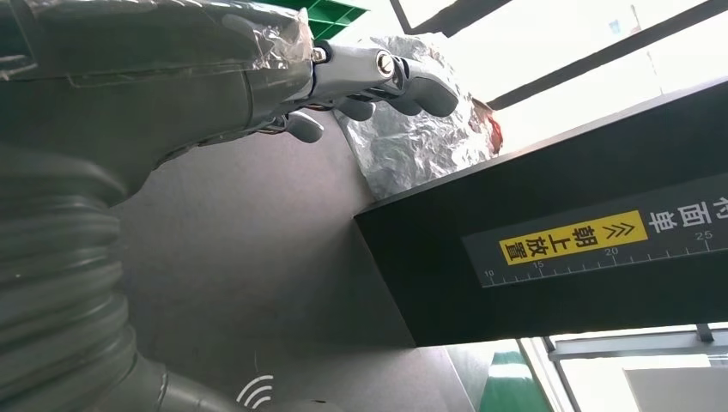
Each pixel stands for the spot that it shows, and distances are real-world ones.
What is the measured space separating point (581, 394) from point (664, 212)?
286.5 cm

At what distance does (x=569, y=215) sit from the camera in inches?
9.94

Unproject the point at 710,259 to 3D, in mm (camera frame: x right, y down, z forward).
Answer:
(208, 31, 221)

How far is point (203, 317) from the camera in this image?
0.21 metres

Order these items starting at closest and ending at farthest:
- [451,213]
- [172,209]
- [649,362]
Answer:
[172,209]
[451,213]
[649,362]

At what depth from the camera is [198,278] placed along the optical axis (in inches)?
8.26

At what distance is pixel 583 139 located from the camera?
235 millimetres

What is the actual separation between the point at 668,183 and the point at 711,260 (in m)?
0.05

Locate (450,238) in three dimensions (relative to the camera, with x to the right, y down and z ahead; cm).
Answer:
(6.9, 2.4, 30.4)

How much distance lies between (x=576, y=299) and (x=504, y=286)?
0.05 m

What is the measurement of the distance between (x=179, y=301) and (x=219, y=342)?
0.108 ft

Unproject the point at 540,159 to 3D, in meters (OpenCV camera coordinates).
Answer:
(0.119, -0.034, 0.252)

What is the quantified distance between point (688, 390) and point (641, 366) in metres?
0.21

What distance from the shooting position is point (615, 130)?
225 mm

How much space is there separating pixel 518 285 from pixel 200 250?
0.23 m

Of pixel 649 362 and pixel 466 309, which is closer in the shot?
pixel 466 309

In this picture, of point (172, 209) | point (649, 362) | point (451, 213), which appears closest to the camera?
point (172, 209)

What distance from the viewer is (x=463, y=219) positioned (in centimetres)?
29.3

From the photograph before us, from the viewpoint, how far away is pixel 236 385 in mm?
210

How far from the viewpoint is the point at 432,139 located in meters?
0.42

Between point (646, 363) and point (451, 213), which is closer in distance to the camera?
point (451, 213)

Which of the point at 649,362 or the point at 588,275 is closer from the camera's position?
the point at 588,275

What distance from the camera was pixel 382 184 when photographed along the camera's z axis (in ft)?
1.27
